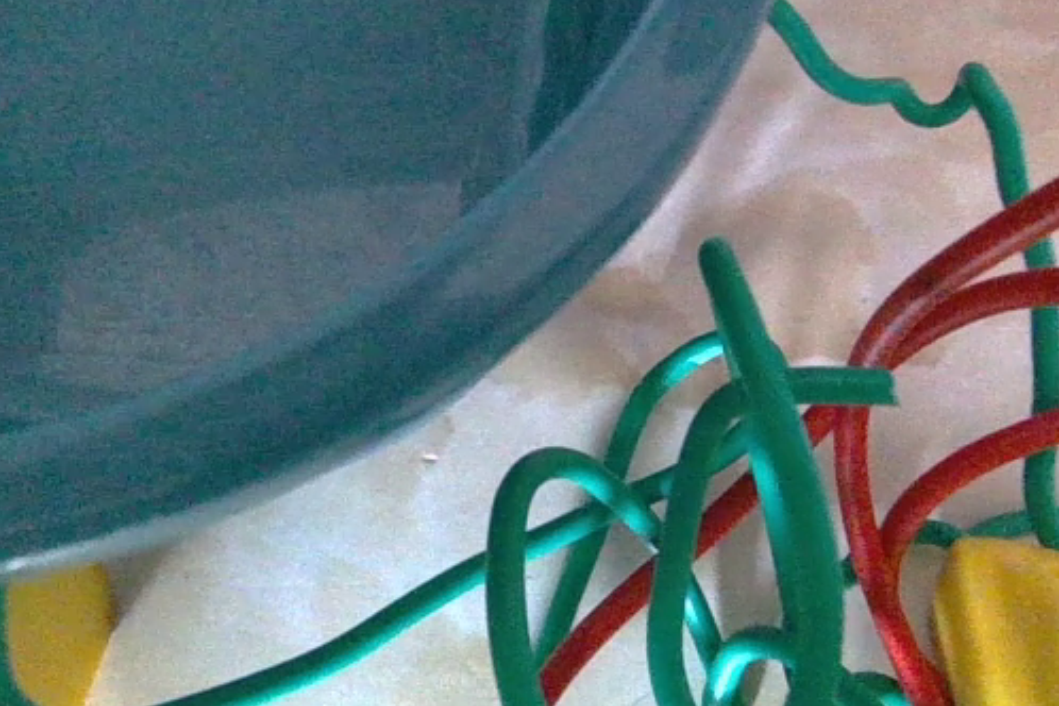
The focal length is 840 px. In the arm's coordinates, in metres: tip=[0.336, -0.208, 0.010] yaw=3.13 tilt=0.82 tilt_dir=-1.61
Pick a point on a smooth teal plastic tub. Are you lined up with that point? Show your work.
Smooth teal plastic tub: at (275, 75)
Going straight down, the gripper lands at: (520, 580)
Error right in the image: about -0.035 m
Error up in the image: about 0.066 m
Image right, in the arm's axes = (cos(yaw), sin(yaw)) = (cos(3.13), sin(3.13)) = (-1.000, 0.012)
Image up, in the arm's axes = (-sin(yaw), cos(yaw)) = (-0.012, -1.000)
Move = error right * image right + error up * image up = -0.035 * (-1.000, 0.012) + 0.066 * (-0.012, -1.000) = (0.034, -0.066) m
Target = tip + move = (0.336, -0.208) + (0.034, -0.066) = (0.370, -0.274) m
Distance to move = sqrt(0.034^2 + (-0.066)^2) = 0.074 m
Lined up (within 0.02 m)? 0.074 >= 0.02, so no
